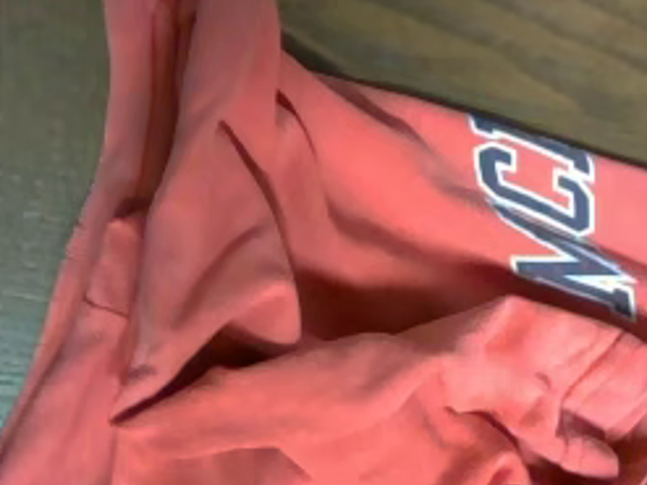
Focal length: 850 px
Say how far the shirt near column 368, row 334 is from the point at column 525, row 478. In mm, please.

approximately 69 mm

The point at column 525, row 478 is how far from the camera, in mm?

approximately 260 mm

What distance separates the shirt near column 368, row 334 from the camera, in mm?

approximately 247 mm

